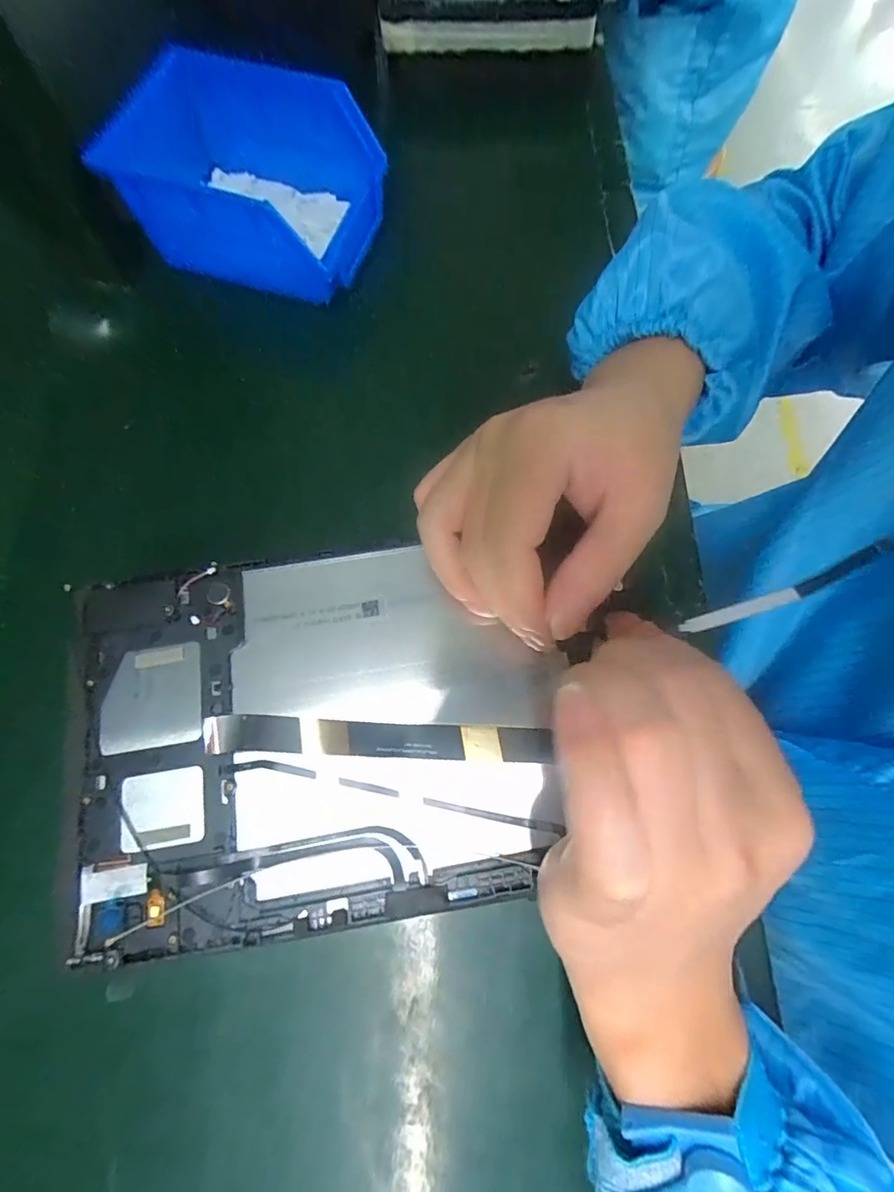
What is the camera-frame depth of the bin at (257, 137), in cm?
31.9
